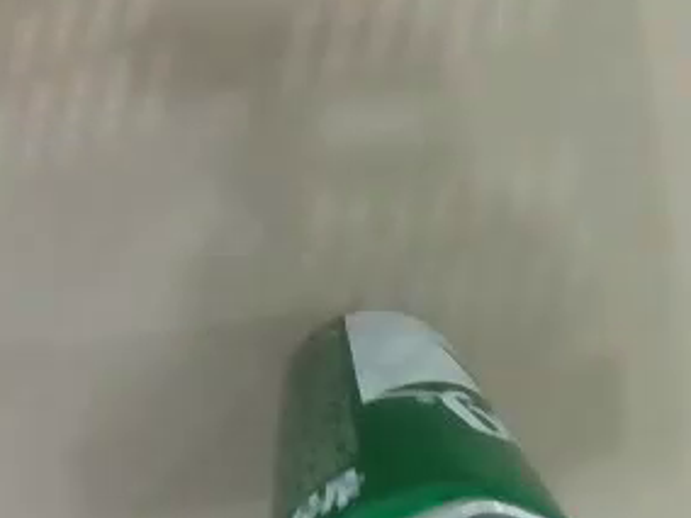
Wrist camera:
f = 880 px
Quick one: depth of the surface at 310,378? Roughly 8.5 inches from the viewpoint.
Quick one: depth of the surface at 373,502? Roughly 4.9 inches from the viewpoint.
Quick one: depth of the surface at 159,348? Roughly 9.7 inches from the viewpoint.
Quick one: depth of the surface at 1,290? Roughly 9.5 inches from the viewpoint.
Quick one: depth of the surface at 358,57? Roughly 9.3 inches from the viewpoint.
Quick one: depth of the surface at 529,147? Roughly 9.5 inches from the viewpoint.
